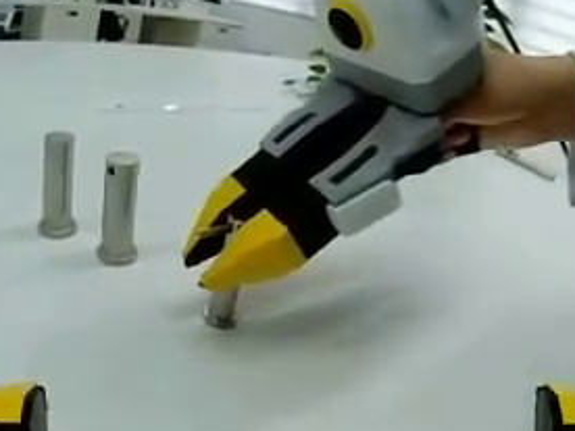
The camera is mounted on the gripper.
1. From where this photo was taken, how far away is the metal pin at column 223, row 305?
Depth: 22.6 centimetres.
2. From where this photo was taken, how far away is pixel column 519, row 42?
Depth: 220.4 centimetres.
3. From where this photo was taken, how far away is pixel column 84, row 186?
Depth: 32.7 centimetres.
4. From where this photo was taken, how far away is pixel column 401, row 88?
Depth: 19.1 centimetres.
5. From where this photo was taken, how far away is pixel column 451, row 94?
Depth: 19.0 centimetres.
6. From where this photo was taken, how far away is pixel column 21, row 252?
Depth: 23.2 centimetres.
